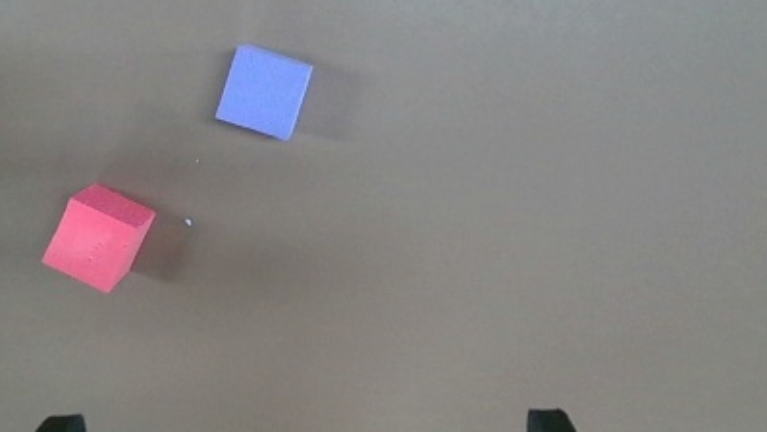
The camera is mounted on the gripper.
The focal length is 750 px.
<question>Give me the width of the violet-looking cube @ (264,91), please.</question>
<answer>about 2.4 in</answer>
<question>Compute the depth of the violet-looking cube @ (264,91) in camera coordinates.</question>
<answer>about 23.0 in</answer>
